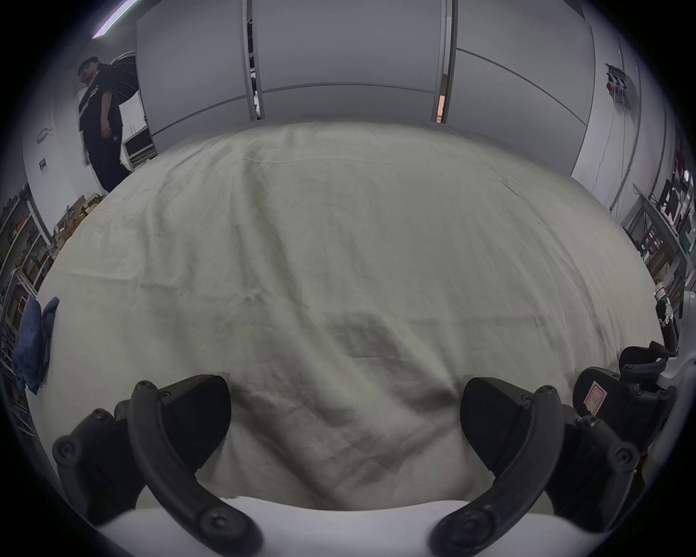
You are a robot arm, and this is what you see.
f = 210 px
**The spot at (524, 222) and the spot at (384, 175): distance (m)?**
0.156

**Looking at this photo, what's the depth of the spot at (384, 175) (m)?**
0.189

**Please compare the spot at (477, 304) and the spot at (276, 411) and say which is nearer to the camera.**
spot at (276, 411)

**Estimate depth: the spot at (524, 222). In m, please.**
0.155

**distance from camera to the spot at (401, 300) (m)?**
0.102

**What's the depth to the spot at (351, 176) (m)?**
0.185

